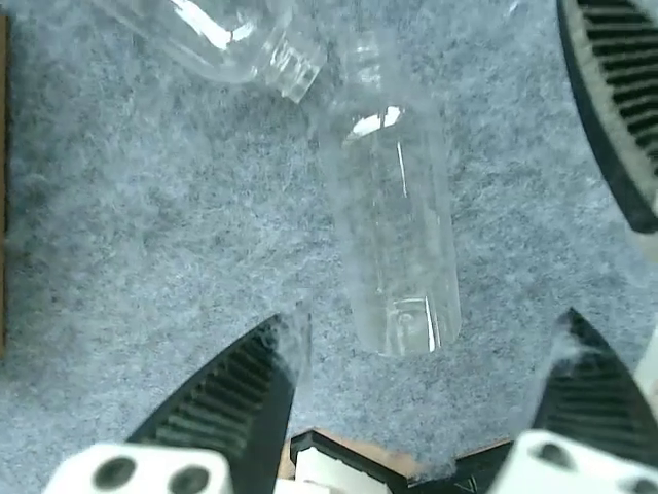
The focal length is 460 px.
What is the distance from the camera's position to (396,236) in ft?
0.638

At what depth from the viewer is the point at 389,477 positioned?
0.786ft

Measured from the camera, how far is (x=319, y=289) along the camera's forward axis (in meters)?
0.205

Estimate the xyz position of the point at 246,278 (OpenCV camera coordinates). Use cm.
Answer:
(-3.6, 1.5, 20.3)

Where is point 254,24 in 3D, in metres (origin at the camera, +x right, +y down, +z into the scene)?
(-0.026, -0.078, 0.164)

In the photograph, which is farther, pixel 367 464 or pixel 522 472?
pixel 367 464

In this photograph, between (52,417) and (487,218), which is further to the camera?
(52,417)

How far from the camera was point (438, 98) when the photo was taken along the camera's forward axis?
6.82 inches

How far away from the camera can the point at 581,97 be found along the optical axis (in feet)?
0.317

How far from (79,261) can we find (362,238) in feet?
0.402

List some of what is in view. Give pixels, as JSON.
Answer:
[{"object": "clear bottle", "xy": [396, 216]}]

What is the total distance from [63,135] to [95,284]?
6.5cm

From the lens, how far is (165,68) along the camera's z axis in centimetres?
17.1

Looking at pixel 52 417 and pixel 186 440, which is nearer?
pixel 186 440

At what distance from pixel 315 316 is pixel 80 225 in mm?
107

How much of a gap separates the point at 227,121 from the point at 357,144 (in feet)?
0.166

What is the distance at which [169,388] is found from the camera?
0.227 m

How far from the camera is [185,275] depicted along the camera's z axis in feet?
0.668
